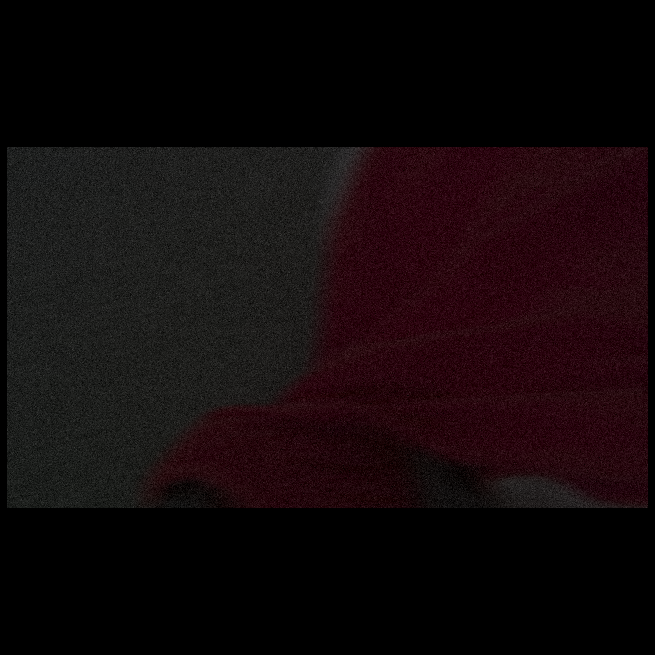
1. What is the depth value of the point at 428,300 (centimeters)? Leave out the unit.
11.2
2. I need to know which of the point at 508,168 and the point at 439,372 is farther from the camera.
point at 508,168
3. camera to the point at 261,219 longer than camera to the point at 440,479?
Yes
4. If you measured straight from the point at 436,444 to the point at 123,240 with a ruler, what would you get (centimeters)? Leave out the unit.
11.7
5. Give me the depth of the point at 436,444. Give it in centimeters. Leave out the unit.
9.4
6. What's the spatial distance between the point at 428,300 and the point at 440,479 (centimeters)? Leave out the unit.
4.5
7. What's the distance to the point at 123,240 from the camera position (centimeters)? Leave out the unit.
15.1
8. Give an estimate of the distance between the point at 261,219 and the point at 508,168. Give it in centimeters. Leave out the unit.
7.9
